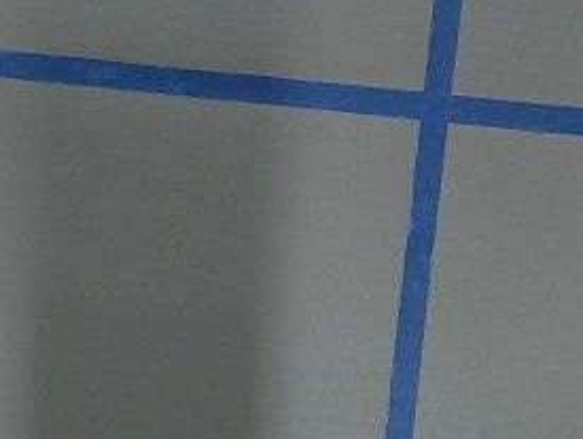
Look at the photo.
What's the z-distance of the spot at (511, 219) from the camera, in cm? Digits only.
34.4
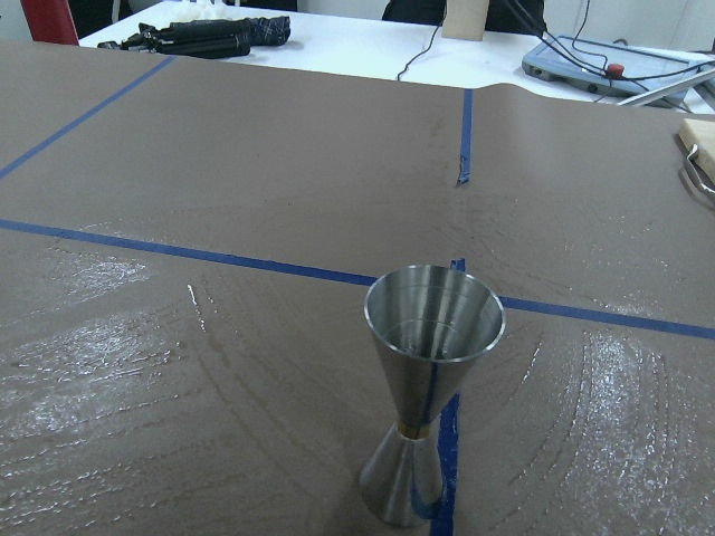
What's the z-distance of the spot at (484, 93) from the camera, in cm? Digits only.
65.1
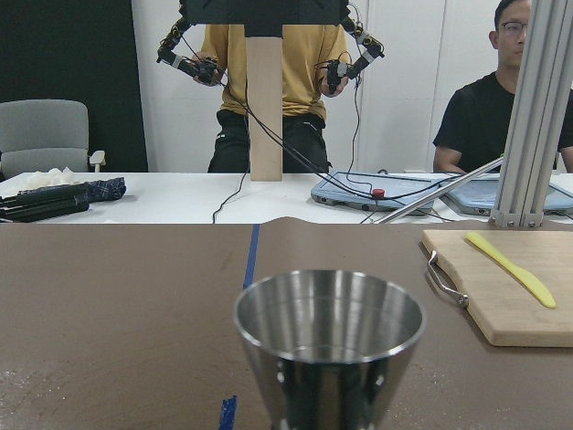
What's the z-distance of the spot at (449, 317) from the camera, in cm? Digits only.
42.6
